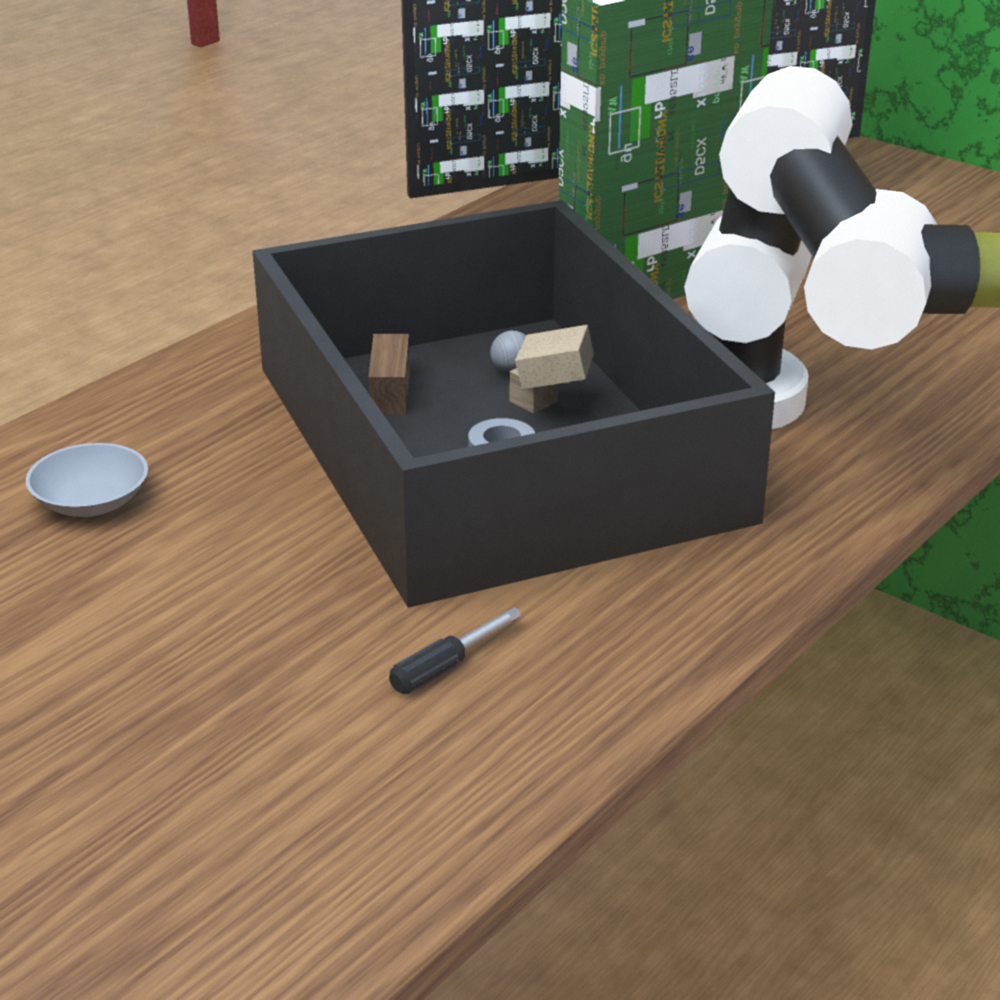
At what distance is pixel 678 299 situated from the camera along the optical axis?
1722mm

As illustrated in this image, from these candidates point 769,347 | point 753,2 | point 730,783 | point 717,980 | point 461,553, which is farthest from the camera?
point 730,783

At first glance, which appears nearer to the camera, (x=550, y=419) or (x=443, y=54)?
(x=550, y=419)

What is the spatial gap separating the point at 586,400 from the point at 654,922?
25.08 inches

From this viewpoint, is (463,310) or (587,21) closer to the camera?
(587,21)

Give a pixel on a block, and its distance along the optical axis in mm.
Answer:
(390, 373), 1508 mm

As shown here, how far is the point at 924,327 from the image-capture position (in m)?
1.670

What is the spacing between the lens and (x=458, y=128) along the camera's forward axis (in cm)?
172.1

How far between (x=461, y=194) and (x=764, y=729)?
172.6 centimetres

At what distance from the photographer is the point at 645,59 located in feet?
5.124

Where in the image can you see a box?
(554, 357)

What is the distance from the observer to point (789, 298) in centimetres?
142.6

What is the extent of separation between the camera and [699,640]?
125.4 cm

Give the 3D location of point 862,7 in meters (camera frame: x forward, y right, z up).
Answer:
(1.805, 0.378, 0.513)

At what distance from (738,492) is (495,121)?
1.844ft

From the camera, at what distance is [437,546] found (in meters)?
1.269

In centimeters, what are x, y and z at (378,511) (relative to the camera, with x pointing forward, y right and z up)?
(131.0, -9.2, -0.9)

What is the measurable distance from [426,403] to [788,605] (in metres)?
0.410

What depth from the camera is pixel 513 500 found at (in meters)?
1.274
